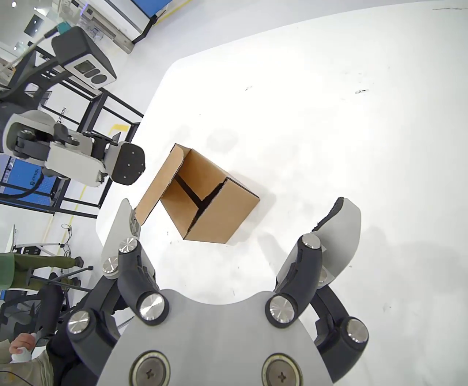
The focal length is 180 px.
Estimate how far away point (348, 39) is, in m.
0.226
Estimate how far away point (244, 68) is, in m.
0.345
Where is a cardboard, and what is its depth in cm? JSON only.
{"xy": [216, 200], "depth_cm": 19.4}
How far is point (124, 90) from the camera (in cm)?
289.0
